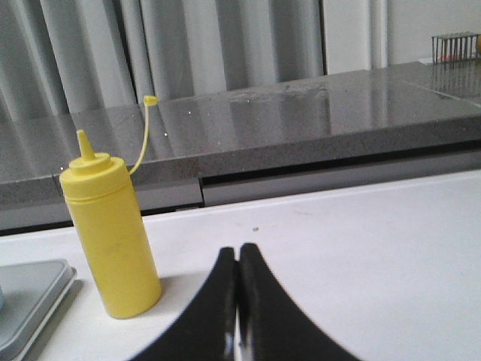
Q: Would the scale at (x=35, y=287) get closer to the centre if the camera's view shifted left?
A: Yes.
Q: If a crop mistakenly cut the bottle at (x=99, y=193) out of the photo, which half was removed, right or left?
A: Left.
Q: If someone accidentally deleted half the image and the bottle at (x=99, y=193) vanished, which half went, right or left?
A: Left.
